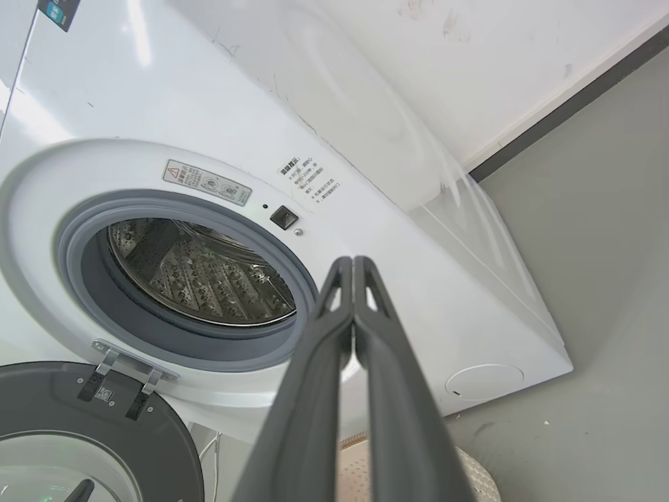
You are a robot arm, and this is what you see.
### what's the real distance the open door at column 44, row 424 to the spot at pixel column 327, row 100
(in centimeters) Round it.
58

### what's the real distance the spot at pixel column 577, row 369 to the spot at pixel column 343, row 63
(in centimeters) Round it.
58

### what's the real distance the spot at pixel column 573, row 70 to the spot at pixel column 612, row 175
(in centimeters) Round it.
28

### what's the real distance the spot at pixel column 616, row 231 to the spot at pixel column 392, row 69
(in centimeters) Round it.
56

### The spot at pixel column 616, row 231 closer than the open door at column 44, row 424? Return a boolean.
false

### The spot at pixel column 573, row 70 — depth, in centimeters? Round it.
73

